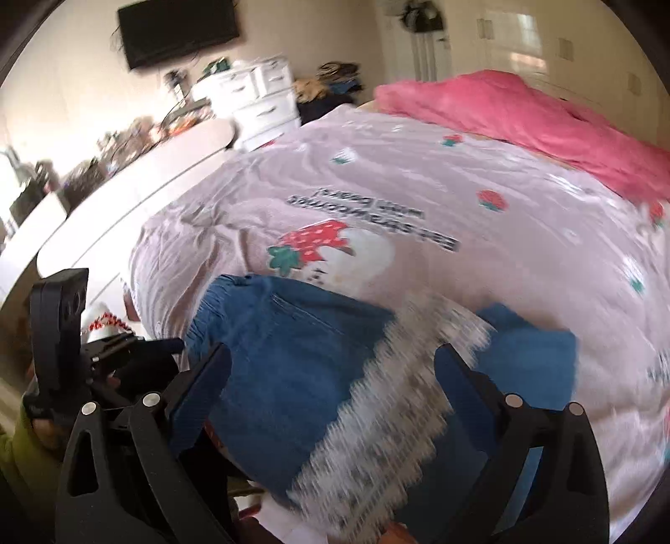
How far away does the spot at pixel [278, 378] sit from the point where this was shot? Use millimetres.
The camera is 195 millimetres from the spot at pixel [278, 378].

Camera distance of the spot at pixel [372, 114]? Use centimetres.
67.3 centimetres.

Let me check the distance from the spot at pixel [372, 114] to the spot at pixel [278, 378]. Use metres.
Roughly 0.772 metres in a straight line.

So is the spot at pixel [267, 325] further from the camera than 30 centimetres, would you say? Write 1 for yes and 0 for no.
0

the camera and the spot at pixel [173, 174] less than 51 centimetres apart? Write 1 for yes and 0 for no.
0

